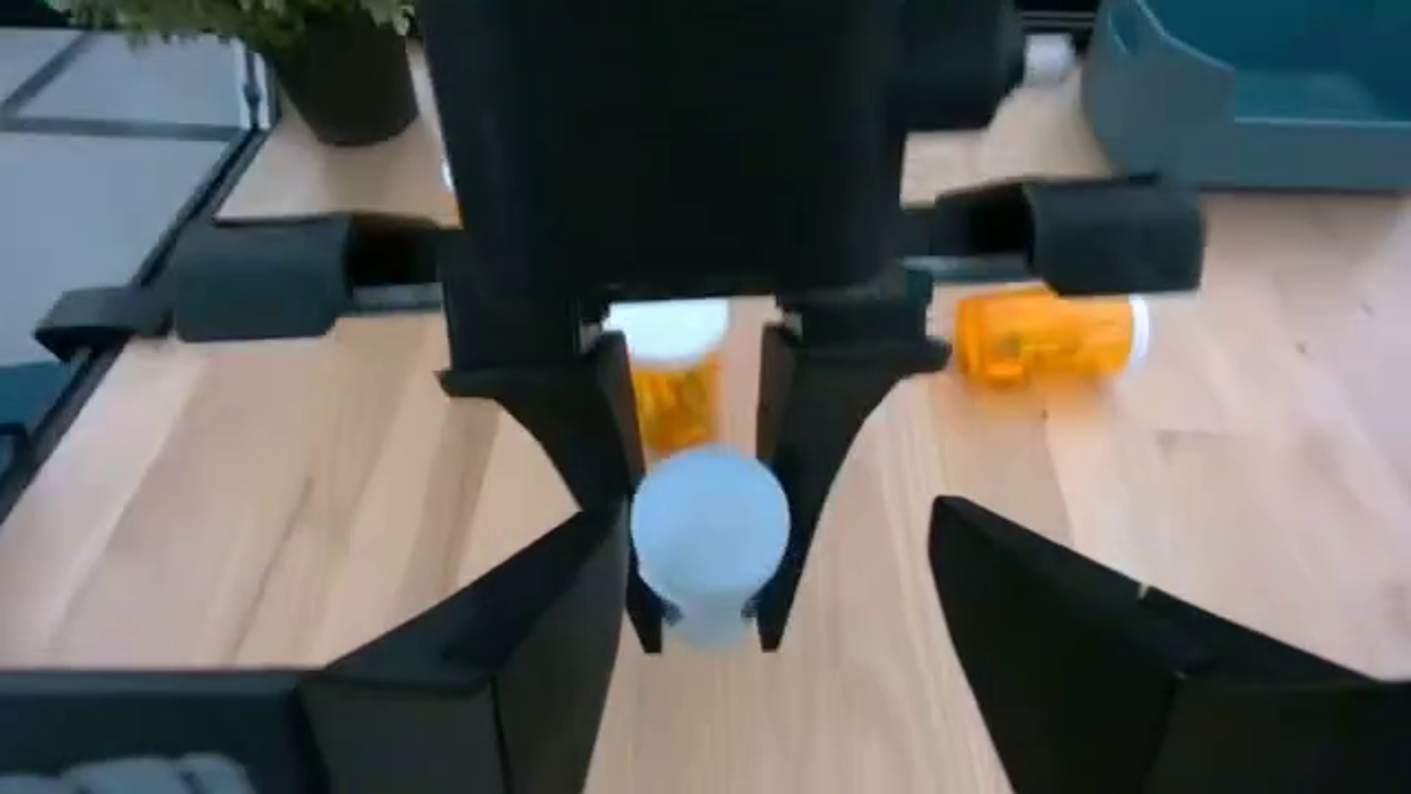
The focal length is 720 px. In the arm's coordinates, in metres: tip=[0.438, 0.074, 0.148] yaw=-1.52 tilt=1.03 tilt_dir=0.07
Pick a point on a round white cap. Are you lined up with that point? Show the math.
Round white cap: pixel (673, 329)
Where the gripper would land if lowered vertically: (778, 521)
Gap right in the picture ~ -0.026 m
Gap up in the picture ~ 0.120 m
Picture right, in the arm's axes = (cos(yaw), sin(yaw)) = (cos(-1.52), sin(-1.52)) = (0.051, -0.999)
Picture up, in the arm's axes = (-sin(yaw), cos(yaw)) = (0.999, 0.051)
Move = gap right * picture right + gap up * picture up = -0.026 * (0.051, -0.999) + 0.120 * (0.999, 0.051) = (0.119, 0.032) m
Target = tip + move = (0.438, 0.074) + (0.119, 0.032) = (0.557, 0.106) m
Distance to move = sqrt(0.119**2 + 0.032**2) = 0.123 m
Lined up (within 0.02 m)? 0.123 >= 0.02, so no
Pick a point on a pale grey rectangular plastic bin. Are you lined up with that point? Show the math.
Pale grey rectangular plastic bin: pixel (1213, 80)
Where the gripper would land if lowered vertically: (778, 521)
Gap right in the picture ~ 0.226 m
Gap up in the picture ~ 0.277 m
Picture right, in the arm's axes = (cos(yaw), sin(yaw)) = (cos(-1.52), sin(-1.52)) = (0.051, -0.999)
Picture up, in the arm's axes = (-sin(yaw), cos(yaw)) = (0.999, 0.051)
Move = gap right * picture right + gap up * picture up = 0.226 * (0.051, -0.999) + 0.277 * (0.999, 0.051) = (0.288, -0.212) m
Target = tip + move = (0.438, 0.074) + (0.288, -0.212) = (0.726, -0.138) m
Distance to move = sqrt(0.288**2 + (-0.212)**2) = 0.358 m
Lined up (within 0.02 m)? 0.358 >= 0.02, so no
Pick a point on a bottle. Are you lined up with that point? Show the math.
Bottle: pixel (1030, 334)
Where the gripper would land if lowered vertically: (778, 521)
Gap right in the picture ~ 0.122 m
Gap up in the picture ~ 0.157 m
Picture right, in the arm's axes = (cos(yaw), sin(yaw)) = (cos(-1.52), sin(-1.52)) = (0.051, -0.999)
Picture up, in the arm's axes = (-sin(yaw), cos(yaw)) = (0.999, 0.051)
Move = gap right * picture right + gap up * picture up = 0.122 * (0.051, -0.999) + 0.157 * (0.999, 0.051) = (0.163, -0.114) m
Target = tip + move = (0.438, 0.074) + (0.163, -0.114) = (0.601, -0.040) m
Distance to move = sqrt(0.163**2 + (-0.114)**2) = 0.199 m
Lined up (within 0.02 m)? 0.199 >= 0.02, so no
